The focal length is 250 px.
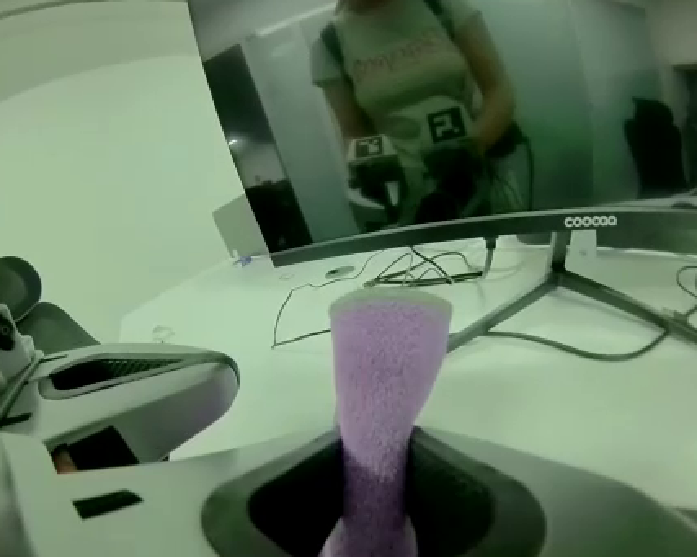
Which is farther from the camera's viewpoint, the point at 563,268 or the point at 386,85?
the point at 563,268

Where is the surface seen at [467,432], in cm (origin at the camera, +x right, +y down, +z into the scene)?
(8.0, 10.4, 13.6)

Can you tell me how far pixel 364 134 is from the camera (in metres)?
0.181

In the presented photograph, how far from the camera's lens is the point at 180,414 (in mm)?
79

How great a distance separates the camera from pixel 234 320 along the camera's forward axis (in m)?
0.458

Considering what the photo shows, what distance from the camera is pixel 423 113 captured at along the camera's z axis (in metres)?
0.157

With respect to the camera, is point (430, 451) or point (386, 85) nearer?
point (430, 451)

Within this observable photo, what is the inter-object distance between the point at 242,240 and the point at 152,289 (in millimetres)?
933

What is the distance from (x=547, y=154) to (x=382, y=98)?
125 millimetres

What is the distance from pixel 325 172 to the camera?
20.9 cm

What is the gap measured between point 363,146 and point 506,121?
0.352ft

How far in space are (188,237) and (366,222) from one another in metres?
1.654

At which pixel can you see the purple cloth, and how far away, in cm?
(379,376), 8.8 cm

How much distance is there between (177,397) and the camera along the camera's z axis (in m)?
0.078

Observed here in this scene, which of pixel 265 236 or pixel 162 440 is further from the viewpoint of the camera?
pixel 265 236

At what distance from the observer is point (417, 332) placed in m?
0.095

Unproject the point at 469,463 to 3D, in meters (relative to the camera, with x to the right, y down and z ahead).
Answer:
(0.033, 0.051, 0.053)

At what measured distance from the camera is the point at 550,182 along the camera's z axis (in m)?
0.139
